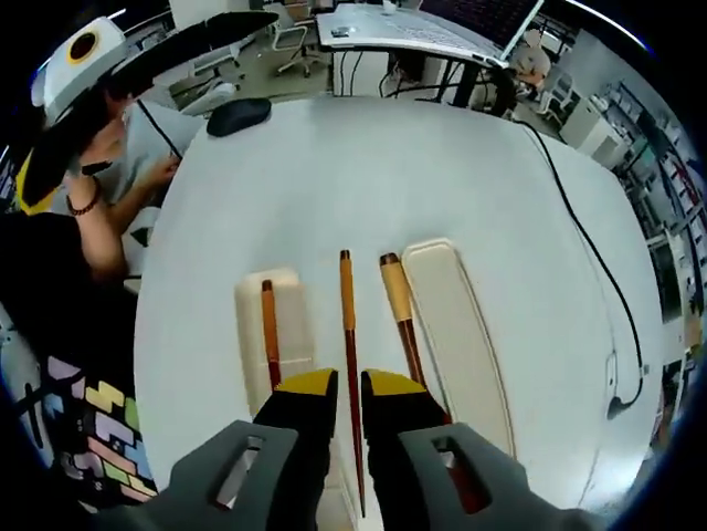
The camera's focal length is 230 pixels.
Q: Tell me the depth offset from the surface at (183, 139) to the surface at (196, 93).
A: 107.7cm.
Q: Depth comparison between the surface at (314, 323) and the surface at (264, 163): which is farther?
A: The surface at (264, 163).
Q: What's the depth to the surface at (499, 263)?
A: 19.4cm.
